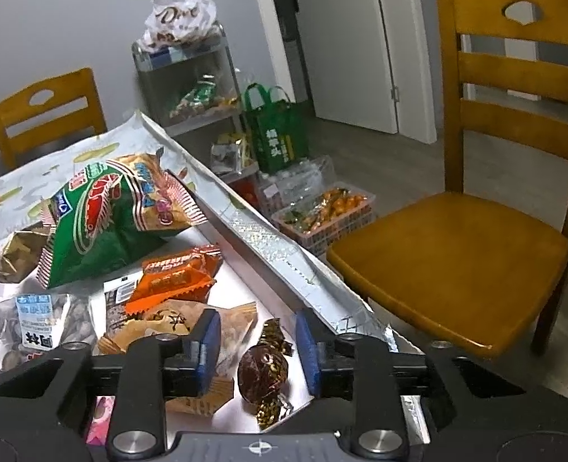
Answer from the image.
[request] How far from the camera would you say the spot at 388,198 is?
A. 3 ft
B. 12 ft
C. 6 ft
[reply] C.
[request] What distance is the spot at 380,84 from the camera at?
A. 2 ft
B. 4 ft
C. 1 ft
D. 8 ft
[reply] D.
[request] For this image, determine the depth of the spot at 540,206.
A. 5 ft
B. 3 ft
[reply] A.
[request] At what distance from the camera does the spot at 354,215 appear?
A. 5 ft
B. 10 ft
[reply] A.
